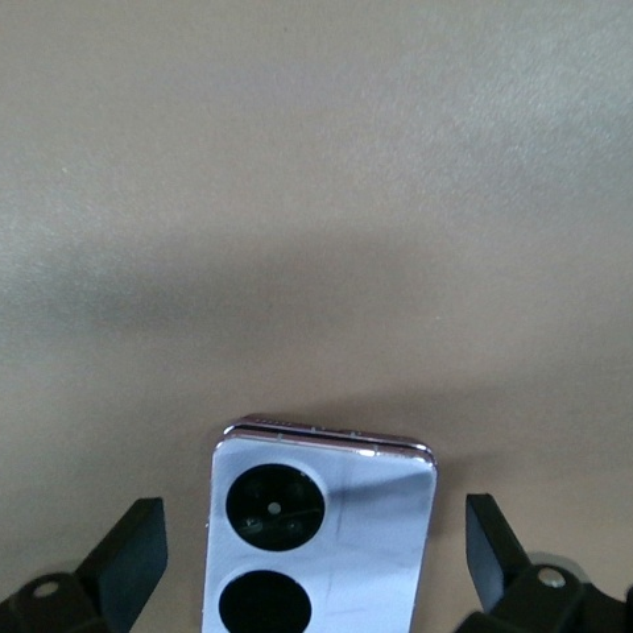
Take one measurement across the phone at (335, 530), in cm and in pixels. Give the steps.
Actual size ≈ 7.2 cm
Edge pixels: (208, 522), (425, 536)
Apparent size = √((425 − 208)² + (536 − 522)²) = 217 px
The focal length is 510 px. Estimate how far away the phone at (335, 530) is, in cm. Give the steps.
Depth = focal length × actual size ÷ apparent size = 510 × 7.2 ÷ 217 = 16.9 cm
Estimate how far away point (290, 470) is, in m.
0.16
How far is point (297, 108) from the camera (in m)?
0.16
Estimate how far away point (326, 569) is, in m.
0.17
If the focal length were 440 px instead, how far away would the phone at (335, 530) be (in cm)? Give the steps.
Depth = focal length × actual size ÷ apparent size = 440 × 7.2 ÷ 217 = 14.6 cm
